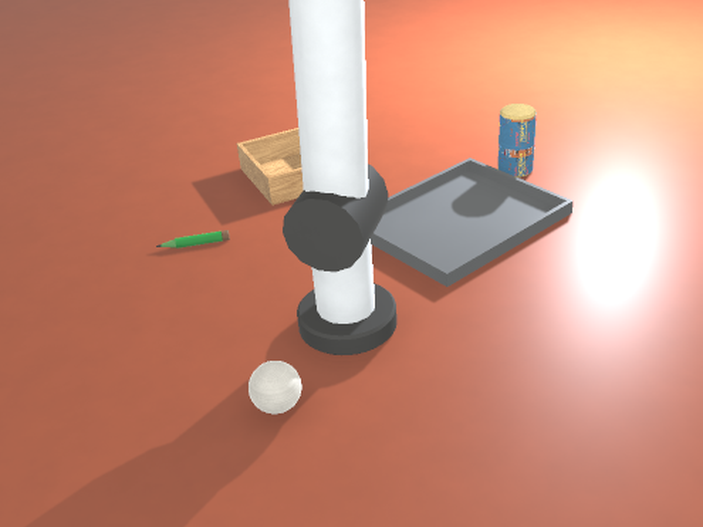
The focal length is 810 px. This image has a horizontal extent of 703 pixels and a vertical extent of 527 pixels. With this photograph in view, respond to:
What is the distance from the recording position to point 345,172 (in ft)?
3.264

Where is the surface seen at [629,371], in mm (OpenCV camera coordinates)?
(365, 141, 1048)

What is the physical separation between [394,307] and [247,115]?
0.845 metres

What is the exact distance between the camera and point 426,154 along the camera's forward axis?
1.616 metres

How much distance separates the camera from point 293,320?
1.195m

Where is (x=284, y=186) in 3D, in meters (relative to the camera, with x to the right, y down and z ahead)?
(-0.120, -0.139, 1.480)

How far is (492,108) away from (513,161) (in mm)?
328

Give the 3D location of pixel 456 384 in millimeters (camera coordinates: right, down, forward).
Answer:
(137, 158, 1054)

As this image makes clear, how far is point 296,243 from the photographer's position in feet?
3.430

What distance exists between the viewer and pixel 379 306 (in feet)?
3.772

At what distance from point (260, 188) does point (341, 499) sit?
75.3 cm

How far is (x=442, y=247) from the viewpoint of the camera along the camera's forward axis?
132.3 cm

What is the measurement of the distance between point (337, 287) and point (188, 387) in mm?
239

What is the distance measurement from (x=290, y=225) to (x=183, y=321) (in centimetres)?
28.3

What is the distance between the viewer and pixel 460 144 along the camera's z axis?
5.390 feet

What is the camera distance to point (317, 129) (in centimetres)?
96.5

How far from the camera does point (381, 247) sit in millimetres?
1334
